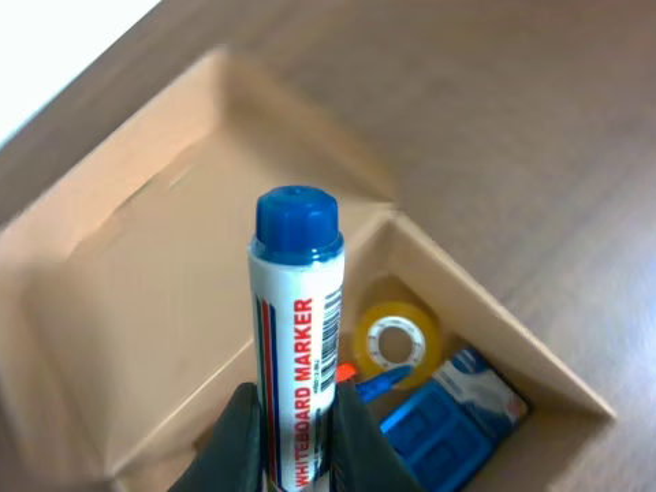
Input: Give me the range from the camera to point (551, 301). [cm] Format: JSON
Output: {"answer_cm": 30.8}
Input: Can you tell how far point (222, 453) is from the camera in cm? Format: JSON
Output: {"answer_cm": 6.4}
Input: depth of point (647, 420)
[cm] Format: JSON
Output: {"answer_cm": 28.5}
